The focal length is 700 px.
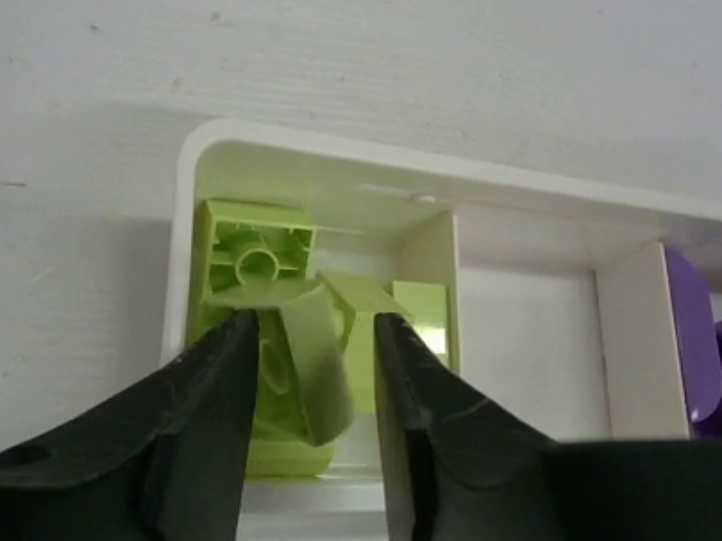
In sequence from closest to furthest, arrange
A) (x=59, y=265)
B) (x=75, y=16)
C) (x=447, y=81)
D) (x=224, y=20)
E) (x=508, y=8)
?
(x=59, y=265) → (x=75, y=16) → (x=224, y=20) → (x=447, y=81) → (x=508, y=8)

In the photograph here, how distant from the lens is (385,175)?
0.663 feet

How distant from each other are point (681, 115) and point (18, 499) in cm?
35.7

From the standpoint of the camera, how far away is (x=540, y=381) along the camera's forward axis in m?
0.27

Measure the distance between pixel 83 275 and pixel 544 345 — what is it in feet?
0.55

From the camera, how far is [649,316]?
0.26m

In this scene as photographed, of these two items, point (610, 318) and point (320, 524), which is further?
point (610, 318)

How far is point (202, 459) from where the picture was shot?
0.343ft

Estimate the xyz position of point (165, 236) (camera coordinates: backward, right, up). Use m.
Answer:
(-0.231, -0.065, 0.011)

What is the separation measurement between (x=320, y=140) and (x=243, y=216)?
32mm

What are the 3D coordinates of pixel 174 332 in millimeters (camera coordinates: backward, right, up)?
(-163, -44, -15)

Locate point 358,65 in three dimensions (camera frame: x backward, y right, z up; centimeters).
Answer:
(-27.8, -0.1, 8.2)

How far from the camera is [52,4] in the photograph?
0.778ft

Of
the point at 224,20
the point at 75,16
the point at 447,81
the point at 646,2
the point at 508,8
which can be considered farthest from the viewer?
the point at 646,2

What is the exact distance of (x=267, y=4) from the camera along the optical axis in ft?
0.88

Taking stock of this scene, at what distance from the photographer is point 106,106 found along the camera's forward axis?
0.770ft

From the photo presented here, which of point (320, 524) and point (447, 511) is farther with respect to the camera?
point (320, 524)

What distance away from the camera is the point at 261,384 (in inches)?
6.71

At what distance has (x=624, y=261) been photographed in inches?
10.64

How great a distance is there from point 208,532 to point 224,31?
20.1 centimetres

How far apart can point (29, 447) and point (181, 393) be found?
0.02m

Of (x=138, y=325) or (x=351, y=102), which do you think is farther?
(x=351, y=102)
